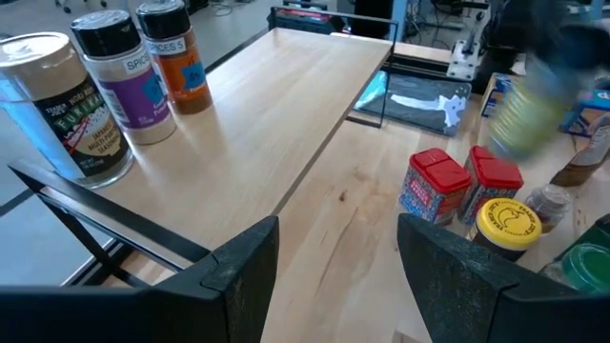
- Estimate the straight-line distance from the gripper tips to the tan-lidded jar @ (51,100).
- 8.6 inches
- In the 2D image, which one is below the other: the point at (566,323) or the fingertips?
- the point at (566,323)
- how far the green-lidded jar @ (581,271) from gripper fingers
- 9.7 inches
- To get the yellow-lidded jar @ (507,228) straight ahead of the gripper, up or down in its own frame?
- down
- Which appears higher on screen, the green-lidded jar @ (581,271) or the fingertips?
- the fingertips
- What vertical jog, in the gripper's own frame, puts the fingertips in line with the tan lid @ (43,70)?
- up by 2.0 inches
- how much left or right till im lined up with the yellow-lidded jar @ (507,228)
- right by 6.4 inches
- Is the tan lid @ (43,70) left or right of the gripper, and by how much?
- left by 7.1 inches
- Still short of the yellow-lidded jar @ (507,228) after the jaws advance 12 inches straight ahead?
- no
